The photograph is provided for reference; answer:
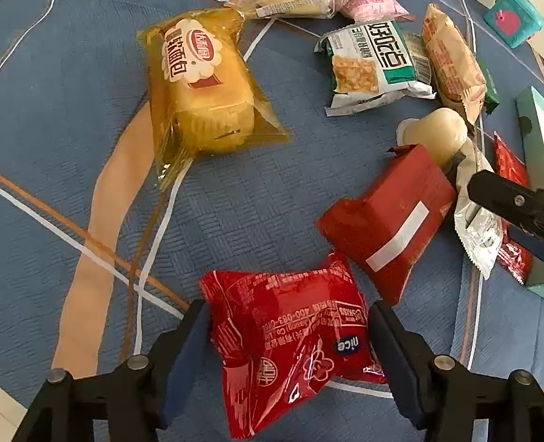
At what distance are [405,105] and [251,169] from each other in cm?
12.7

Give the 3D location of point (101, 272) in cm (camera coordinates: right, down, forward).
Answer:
(-8.6, 2.5, 12.8)

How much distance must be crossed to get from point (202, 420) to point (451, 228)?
18.5cm

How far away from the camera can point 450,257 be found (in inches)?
6.34

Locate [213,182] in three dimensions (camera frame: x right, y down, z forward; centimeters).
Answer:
(-3.1, -2.0, 15.0)

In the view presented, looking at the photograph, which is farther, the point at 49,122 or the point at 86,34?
the point at 86,34

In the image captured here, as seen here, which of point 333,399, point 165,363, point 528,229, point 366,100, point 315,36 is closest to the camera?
point 165,363

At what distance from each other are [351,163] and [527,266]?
17.4 cm

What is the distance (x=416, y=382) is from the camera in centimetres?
6.2

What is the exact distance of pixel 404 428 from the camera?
0.416 ft

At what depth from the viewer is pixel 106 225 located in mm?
134

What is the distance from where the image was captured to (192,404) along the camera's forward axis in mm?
117

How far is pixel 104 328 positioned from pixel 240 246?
8.2cm

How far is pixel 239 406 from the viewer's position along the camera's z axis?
8.5 cm

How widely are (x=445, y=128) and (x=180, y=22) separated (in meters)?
0.162

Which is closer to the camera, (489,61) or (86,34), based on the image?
(86,34)

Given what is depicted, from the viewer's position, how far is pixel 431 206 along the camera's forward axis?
0.466 ft

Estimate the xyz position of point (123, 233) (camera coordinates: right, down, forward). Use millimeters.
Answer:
(-75, 6, 135)

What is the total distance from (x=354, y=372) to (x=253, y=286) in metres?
0.050

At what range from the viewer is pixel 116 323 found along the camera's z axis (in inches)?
4.82

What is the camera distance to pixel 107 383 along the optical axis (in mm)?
65

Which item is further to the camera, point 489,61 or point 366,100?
point 489,61

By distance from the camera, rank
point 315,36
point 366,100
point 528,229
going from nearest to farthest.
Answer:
1. point 528,229
2. point 366,100
3. point 315,36
